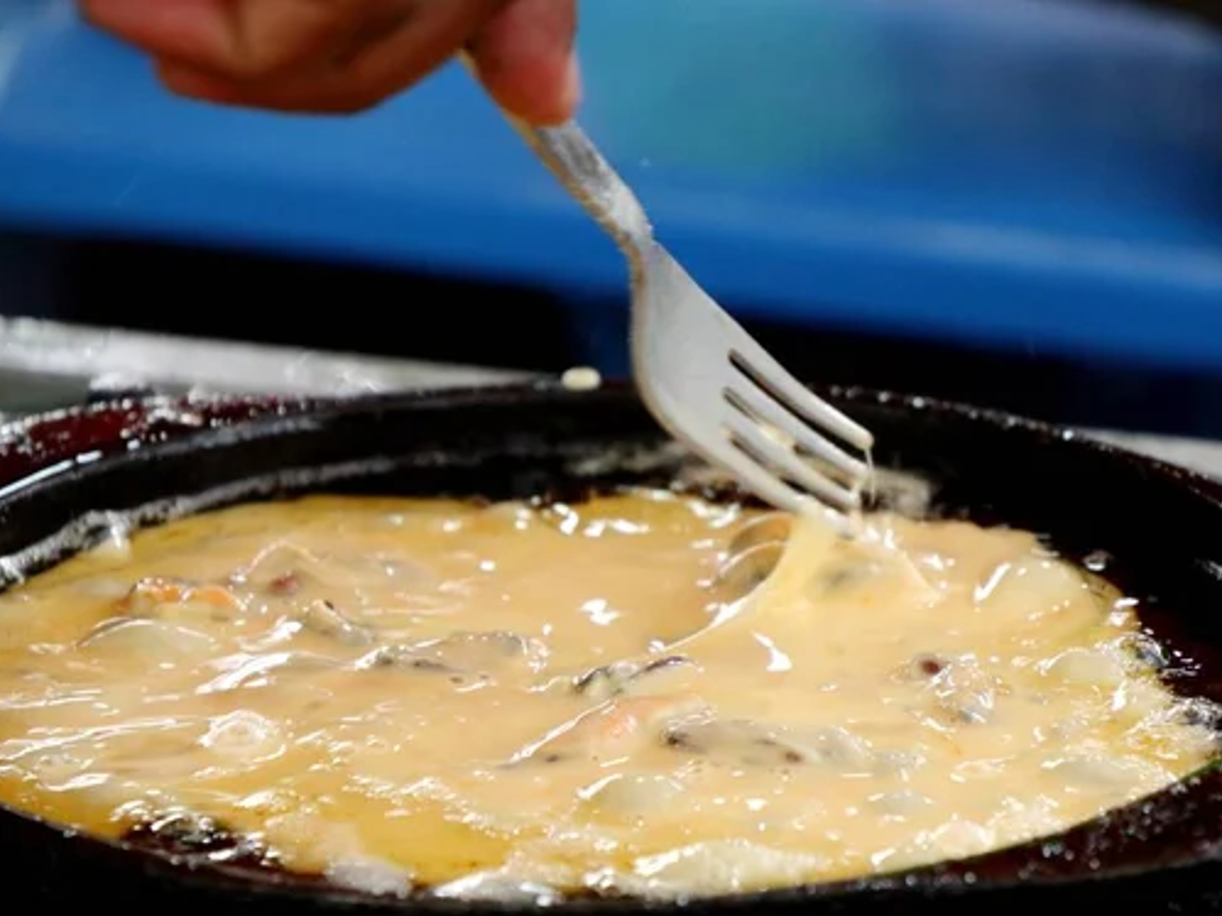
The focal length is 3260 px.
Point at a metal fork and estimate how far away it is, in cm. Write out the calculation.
Pixel: (711, 358)
Opposite edges: (510, 118), (833, 510)
Size in pixels = √((833 - 510)² + (510 - 118)²) = 508 px
Physical size ≈ 11.4 cm
Depth = focal length × physical size / size in pixels = 3260 × 11.4 / 508 = 73.2 cm
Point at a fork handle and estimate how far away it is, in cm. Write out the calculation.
Pixel: (586, 177)
Opposite edges: (466, 52), (650, 243)
Size in pixels = √((650 - 466)² + (243 - 52)²) = 265 px
Physical size ≈ 5.6 cm
Depth = focal length × physical size / size in pixels = 3260 × 5.6 / 265 = 68.9 cm
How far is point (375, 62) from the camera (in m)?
0.607
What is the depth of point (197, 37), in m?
0.598
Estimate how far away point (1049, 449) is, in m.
0.773
